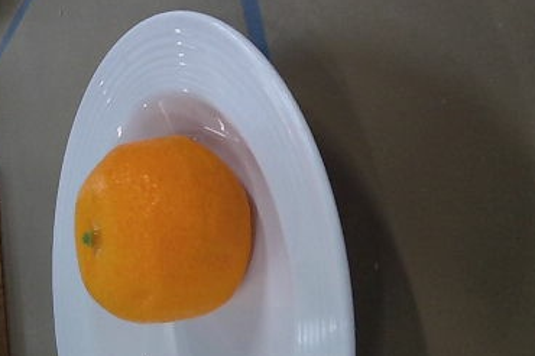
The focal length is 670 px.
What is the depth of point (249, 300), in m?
0.252
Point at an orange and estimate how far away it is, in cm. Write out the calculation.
Pixel: (164, 212)
Edges: (148, 139), (178, 318)
Apparent size = √((178 − 148)² + (318 − 139)²) = 181 px
Physical size ≈ 6.8 cm
Depth = focal length × physical size / apparent size = 670 × 6.8 / 181 = 25.2 cm
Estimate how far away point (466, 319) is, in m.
0.187
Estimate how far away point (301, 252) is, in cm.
19.1
